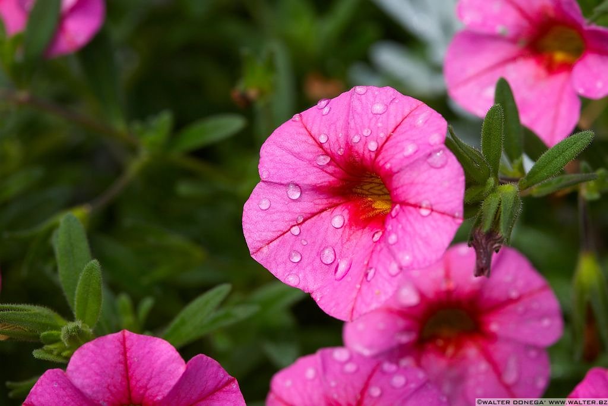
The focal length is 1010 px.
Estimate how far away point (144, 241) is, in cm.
17.8
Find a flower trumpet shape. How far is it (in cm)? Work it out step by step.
Pixel: (354, 198)
Edge pixels: (284, 282), (430, 108)
Size in the image = √((430 - 284)² + (282 - 108)²) = 227 px
Physical size ≈ 2.8 cm
Depth = focal length × physical size / size in the image = 1010 × 2.8 / 227 = 12.5 cm
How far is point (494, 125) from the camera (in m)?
0.129
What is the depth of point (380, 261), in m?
0.121
